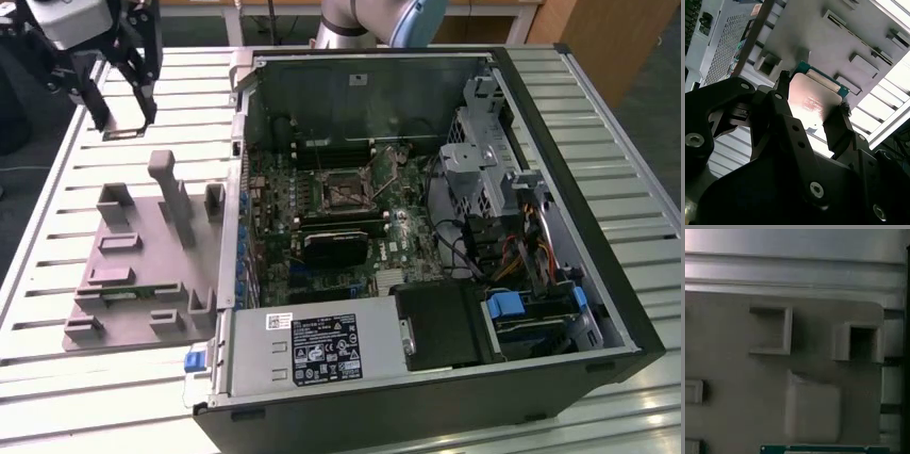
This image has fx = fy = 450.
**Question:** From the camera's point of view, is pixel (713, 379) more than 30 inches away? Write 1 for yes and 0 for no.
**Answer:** 0

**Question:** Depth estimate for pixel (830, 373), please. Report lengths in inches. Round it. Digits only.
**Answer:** 15

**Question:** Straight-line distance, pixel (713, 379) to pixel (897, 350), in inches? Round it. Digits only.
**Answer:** 6

